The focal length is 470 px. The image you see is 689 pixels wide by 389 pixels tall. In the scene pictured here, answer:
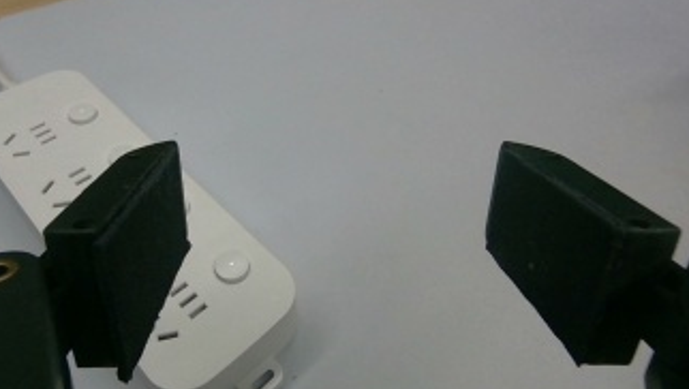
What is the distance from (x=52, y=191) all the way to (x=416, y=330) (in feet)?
0.591

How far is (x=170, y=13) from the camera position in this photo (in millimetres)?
363

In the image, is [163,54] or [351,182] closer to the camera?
[351,182]

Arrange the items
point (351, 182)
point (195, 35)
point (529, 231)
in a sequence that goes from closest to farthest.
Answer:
point (529, 231), point (351, 182), point (195, 35)

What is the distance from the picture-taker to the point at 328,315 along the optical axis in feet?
0.712

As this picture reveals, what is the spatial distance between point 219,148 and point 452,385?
0.590ft

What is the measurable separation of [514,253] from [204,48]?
0.301 metres

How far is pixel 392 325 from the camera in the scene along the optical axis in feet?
0.715

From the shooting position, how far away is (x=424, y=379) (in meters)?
0.204

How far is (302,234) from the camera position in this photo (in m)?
0.244

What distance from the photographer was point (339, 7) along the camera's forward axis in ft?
1.292

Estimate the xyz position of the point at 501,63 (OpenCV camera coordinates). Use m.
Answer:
(0.119, -0.101, 0.365)

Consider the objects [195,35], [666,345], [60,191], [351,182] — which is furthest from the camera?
[195,35]

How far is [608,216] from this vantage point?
0.079 m

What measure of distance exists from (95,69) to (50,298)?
0.965 feet

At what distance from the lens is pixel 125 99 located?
0.964 ft

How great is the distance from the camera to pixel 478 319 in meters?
0.225

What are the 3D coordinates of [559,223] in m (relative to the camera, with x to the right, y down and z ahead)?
(0.039, 0.005, 0.089)

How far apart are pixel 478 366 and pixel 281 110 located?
0.190 metres

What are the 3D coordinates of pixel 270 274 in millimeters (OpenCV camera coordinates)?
(-31, 33, 190)

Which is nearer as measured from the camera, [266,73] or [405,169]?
[405,169]

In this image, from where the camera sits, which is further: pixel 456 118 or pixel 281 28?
pixel 281 28
